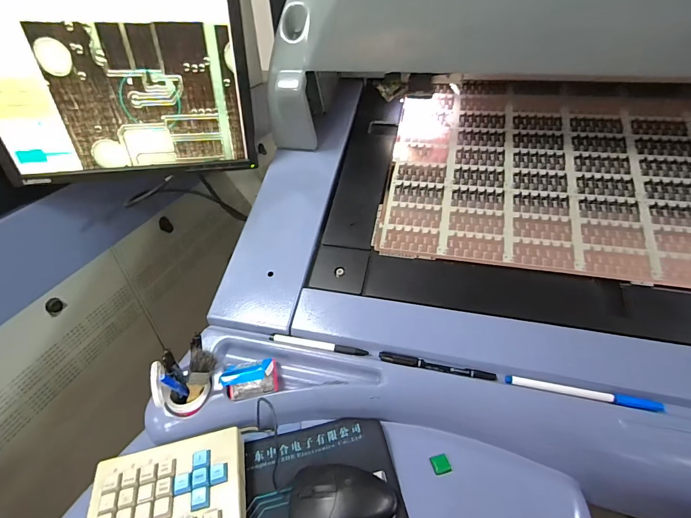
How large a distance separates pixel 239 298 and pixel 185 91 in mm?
324

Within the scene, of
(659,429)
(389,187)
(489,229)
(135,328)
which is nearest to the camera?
(659,429)

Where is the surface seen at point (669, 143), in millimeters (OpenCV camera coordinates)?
(503, -180, 576)

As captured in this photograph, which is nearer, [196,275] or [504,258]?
[504,258]

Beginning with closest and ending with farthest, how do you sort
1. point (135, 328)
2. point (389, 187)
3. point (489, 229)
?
point (489, 229)
point (389, 187)
point (135, 328)

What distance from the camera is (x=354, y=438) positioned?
1.454 ft

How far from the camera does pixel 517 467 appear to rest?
1.416ft

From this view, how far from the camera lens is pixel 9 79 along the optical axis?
0.490 meters

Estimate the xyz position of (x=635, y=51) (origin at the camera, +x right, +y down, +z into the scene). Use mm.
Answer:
(608, -435, 777)

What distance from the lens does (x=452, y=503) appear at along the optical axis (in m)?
0.435

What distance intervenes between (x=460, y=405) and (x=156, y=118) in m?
0.602

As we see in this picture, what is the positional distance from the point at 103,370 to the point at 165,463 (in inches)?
24.02

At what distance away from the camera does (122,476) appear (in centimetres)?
39.8

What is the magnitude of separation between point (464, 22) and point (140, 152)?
0.731 meters

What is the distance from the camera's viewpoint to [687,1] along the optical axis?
68.1 cm

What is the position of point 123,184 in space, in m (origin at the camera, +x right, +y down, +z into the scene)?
(-0.435, -0.145, 0.716)

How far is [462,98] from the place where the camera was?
68.7 cm

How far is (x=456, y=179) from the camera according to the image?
0.593m

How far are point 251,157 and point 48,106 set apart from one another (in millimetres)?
286

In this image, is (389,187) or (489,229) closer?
(489,229)

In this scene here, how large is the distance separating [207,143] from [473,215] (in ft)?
1.460

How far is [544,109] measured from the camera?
2.132 feet

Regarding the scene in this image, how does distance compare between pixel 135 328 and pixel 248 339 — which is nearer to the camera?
pixel 248 339
